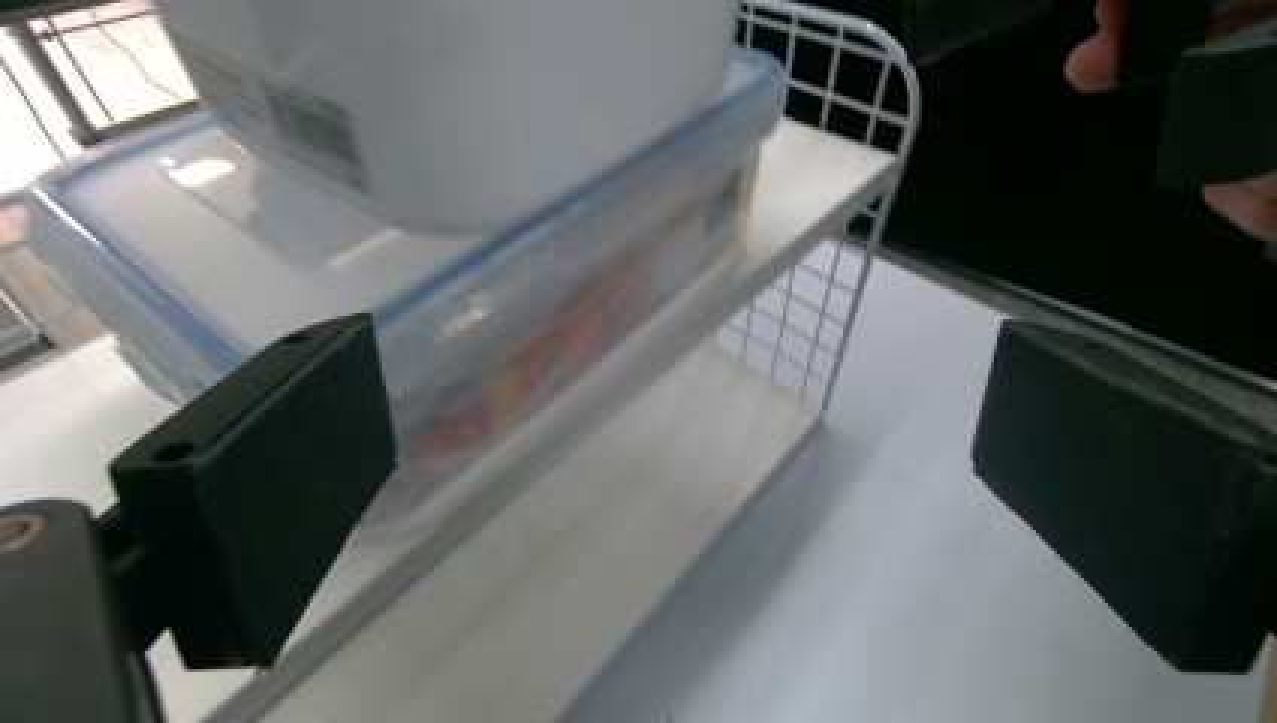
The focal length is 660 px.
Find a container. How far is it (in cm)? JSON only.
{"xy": [206, 251], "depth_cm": 14.2}
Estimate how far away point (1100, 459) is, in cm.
7.2
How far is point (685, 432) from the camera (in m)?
0.428
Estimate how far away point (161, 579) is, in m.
0.060
